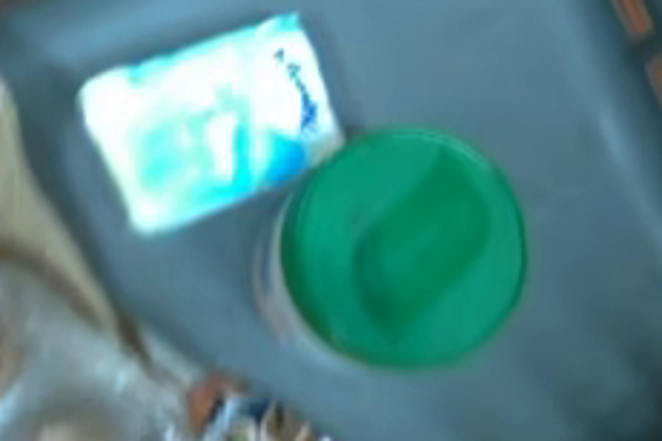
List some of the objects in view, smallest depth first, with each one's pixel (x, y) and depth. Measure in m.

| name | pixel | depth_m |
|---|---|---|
| green lidded container | [402, 250] | 0.247 |
| blue white packet | [187, 136] | 0.289 |

